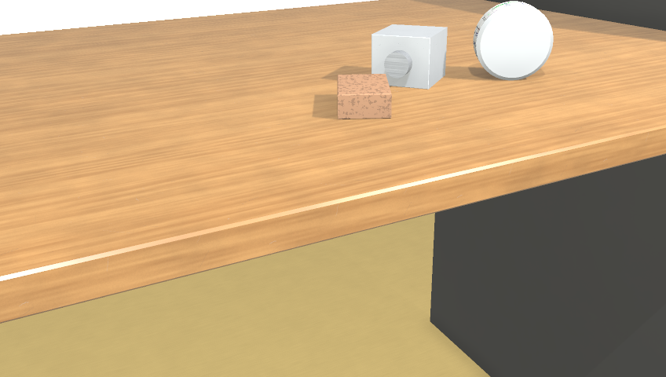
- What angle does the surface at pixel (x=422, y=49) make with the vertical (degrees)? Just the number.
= 0
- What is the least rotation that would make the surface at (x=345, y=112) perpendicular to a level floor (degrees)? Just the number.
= 0
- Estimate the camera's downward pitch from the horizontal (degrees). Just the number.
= 24
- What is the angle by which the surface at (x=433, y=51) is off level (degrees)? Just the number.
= 90
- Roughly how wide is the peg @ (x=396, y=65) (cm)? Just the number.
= 3
